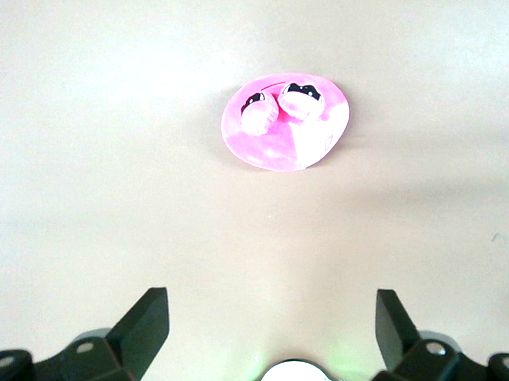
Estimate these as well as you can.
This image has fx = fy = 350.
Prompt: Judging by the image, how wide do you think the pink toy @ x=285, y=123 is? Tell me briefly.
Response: Maybe 0.187 m.

